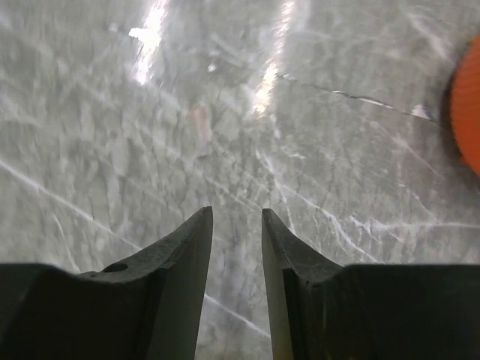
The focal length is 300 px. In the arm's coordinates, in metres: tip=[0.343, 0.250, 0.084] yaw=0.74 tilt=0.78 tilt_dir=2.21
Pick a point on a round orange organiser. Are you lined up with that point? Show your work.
Round orange organiser: pixel (466, 90)
Going straight down, the gripper lands at: (229, 193)
Offset right in the picture ≈ 0.155 m
Offset up in the picture ≈ 0.072 m
Picture right, in the arm's axes = (cos(yaw), sin(yaw)) = (cos(0.74), sin(0.74)) = (0.738, 0.674)
Picture up, in the arm's axes = (-sin(yaw), cos(yaw)) = (-0.674, 0.738)
Move = offset right · picture right + offset up · picture up = 0.155 · (0.738, 0.674) + 0.072 · (-0.674, 0.738) = (0.066, 0.158) m
Goal = tip + move = (0.343, 0.250) + (0.066, 0.158) = (0.409, 0.408) m
Length of the move = √(0.066² + 0.158²) = 0.171 m
Lined up (within 0.02 m)? 0.171 ≥ 0.02, so no
